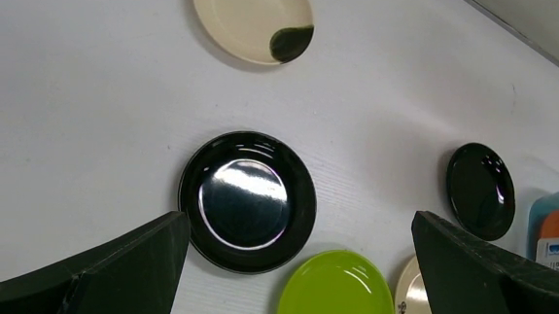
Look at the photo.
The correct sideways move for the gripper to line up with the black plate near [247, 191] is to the left.
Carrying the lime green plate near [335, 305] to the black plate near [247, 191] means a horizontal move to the left in the frame.
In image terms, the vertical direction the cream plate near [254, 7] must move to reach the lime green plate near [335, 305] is down.
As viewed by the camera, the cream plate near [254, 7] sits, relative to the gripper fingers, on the left.
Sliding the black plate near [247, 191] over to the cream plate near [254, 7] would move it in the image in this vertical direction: up.
